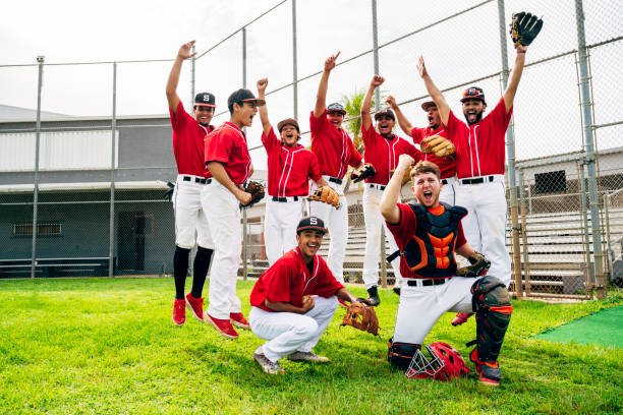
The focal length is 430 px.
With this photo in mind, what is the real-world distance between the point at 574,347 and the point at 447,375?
5.10ft

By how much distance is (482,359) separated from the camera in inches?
122

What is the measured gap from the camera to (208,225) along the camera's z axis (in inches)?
195

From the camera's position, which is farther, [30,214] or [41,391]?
[30,214]

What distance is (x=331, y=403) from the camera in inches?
103

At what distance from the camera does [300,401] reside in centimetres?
274

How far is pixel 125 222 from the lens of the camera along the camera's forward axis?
18.1 metres

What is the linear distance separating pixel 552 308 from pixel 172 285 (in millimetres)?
8911

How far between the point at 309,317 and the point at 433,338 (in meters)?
1.47

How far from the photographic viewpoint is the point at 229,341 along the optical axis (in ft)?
13.9

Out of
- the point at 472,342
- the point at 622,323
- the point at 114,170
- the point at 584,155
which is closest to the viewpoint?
the point at 472,342

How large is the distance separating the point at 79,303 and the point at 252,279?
666cm

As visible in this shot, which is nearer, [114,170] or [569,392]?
[569,392]

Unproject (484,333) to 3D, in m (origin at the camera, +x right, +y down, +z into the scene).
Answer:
(1.26, 0.92, 3.12)

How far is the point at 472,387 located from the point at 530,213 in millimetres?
9371

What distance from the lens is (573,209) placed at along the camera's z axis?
37.1 ft

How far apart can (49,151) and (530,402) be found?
1794 centimetres

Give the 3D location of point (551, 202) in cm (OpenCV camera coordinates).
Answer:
(663, -13, 1183)

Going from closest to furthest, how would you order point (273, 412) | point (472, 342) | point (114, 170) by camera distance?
point (273, 412) → point (472, 342) → point (114, 170)

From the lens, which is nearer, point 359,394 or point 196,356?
point 359,394

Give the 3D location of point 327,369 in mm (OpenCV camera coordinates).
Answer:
(125, 1283, 3379)

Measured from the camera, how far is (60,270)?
16.4 meters

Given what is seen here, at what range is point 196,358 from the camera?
12.0 ft
